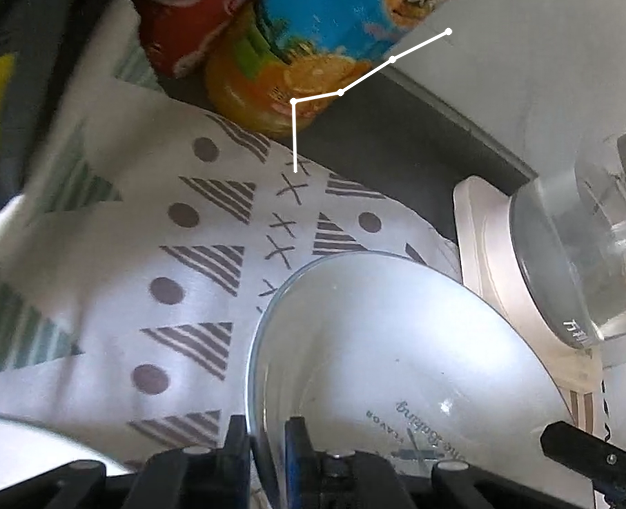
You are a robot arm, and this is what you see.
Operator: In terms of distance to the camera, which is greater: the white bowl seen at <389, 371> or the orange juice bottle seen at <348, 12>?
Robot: the orange juice bottle
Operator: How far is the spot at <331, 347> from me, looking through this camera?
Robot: 19.4 centimetres
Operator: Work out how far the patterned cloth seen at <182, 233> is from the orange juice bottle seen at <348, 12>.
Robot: 14.8 centimetres
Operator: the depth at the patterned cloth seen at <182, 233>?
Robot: 27.5 centimetres
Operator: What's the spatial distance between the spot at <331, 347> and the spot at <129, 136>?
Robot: 16.9 centimetres
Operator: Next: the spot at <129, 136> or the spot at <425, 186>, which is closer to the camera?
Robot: the spot at <129, 136>
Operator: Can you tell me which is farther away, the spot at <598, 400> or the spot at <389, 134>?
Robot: the spot at <598, 400>
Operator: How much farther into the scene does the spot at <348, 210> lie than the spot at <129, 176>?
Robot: 8.8 centimetres
